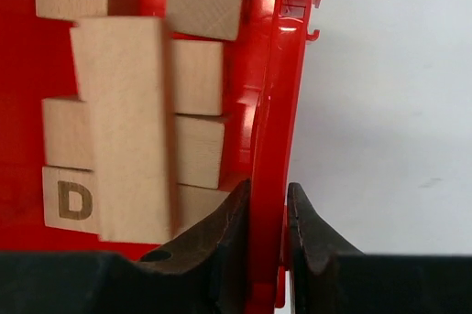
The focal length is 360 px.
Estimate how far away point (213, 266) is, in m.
0.069
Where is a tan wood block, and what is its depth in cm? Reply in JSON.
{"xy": [126, 48], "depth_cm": 15.4}
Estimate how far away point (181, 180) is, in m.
0.176
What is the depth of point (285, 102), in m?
0.112
